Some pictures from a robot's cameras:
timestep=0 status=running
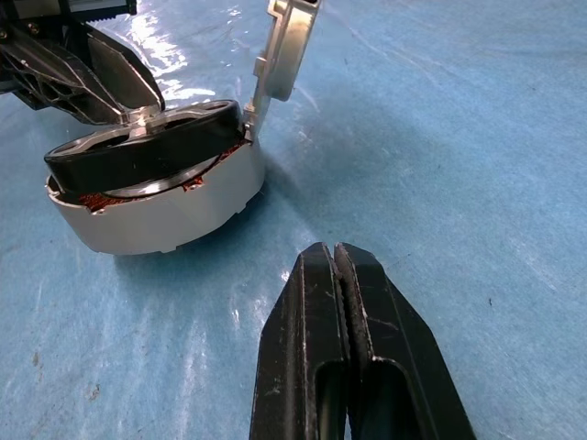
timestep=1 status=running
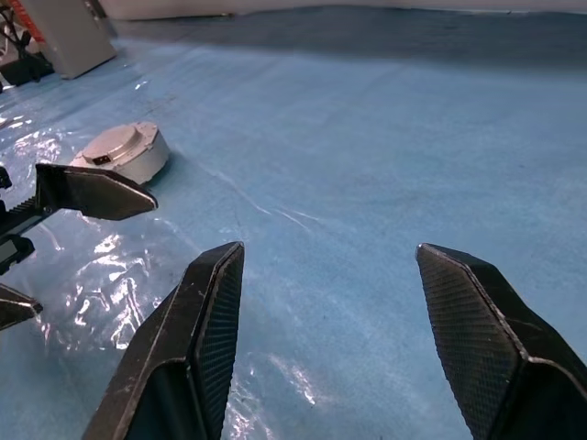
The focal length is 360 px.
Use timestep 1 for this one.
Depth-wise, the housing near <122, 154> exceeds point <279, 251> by 85 mm.
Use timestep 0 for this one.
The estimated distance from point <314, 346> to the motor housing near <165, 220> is 99 mm.
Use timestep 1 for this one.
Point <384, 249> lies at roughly 224 mm from the camera.
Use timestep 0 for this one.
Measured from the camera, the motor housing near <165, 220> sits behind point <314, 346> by 81 mm.
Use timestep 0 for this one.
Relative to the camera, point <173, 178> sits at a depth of 139 mm.
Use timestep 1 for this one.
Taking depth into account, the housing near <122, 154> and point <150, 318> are 302 mm apart.
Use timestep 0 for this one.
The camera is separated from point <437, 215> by 157 mm.
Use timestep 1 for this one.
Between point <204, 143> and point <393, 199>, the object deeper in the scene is point <204, 143>.
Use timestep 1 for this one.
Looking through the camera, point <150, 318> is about 69 mm away.
